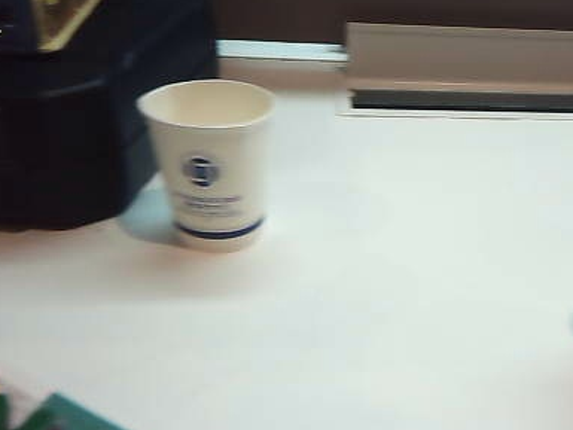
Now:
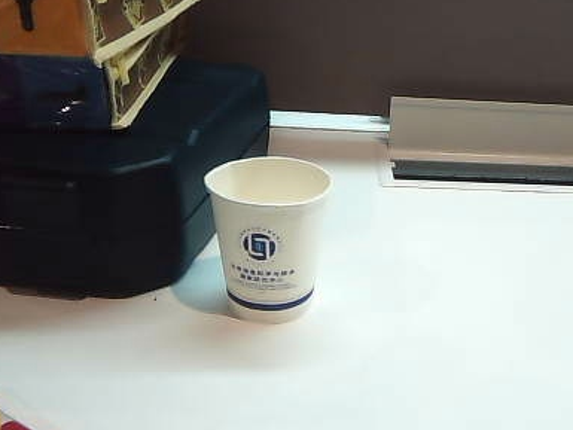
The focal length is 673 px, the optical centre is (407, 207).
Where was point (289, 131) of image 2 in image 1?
[241, 61]
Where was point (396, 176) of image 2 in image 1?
[354, 105]
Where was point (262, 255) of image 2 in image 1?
[204, 181]
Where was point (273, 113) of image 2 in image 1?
[222, 42]
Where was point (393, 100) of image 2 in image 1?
[351, 27]
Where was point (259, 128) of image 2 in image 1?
[204, 56]
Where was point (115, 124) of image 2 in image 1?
[43, 47]
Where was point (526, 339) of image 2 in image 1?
[481, 262]
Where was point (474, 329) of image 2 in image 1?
[429, 254]
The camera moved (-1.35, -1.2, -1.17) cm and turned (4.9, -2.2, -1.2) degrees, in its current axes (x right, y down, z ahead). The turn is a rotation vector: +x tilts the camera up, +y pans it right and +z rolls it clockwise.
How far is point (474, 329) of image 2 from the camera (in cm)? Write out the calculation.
In image 1: (429, 254)
Lens distortion: small
Without the rotation = (429, 254) rotated by (-4.9, 2.2, 1.2) degrees = (454, 313)
Parallax in x = 454 - 474 = -20 px
Pixels from centre = 454 - 407 = 47 px
Depth = (focal length × move right - pixels from centre × move ahead) / parallax = (673 × (-1.35) - 47 × (-1.17)) / (-20) = (-908.55 - (-54.99)) / (-20) = -853.56 / (-20) = 42.7 cm
